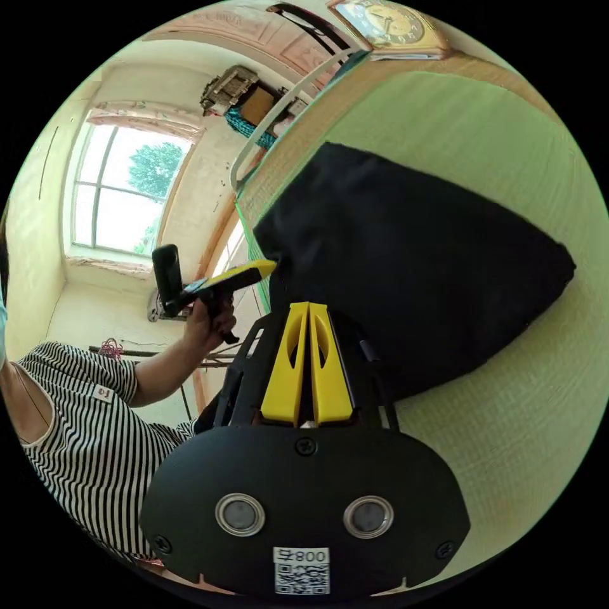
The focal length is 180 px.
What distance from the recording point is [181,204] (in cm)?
206.0

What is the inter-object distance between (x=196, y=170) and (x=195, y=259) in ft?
5.330

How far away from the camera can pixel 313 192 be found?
0.787ft

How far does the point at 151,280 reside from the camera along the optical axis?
8.855 feet

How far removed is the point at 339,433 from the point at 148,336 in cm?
409.2

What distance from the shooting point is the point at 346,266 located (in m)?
0.197

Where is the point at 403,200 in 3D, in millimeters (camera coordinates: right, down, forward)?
(104, -117, 153)

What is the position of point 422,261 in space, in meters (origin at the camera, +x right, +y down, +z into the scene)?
(0.109, -0.045, 0.142)

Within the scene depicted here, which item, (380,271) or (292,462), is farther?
(380,271)

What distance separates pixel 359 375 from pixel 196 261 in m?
3.731

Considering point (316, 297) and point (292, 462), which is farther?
point (316, 297)

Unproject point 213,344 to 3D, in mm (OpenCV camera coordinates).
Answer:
(-161, 59, 281)

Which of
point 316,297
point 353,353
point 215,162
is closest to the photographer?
point 353,353

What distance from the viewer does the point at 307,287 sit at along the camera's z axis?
0.230 meters

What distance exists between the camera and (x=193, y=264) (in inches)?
117.66

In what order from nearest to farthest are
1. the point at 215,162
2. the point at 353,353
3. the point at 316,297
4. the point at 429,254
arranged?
1. the point at 353,353
2. the point at 429,254
3. the point at 316,297
4. the point at 215,162

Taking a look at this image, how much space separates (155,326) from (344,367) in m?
4.140

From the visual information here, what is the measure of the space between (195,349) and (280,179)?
0.463 m

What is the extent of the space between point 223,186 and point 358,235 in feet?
9.815

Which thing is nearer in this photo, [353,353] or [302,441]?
[302,441]

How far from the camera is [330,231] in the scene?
21.3cm

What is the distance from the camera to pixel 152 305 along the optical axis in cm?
277.4

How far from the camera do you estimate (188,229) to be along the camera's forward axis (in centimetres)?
242.7
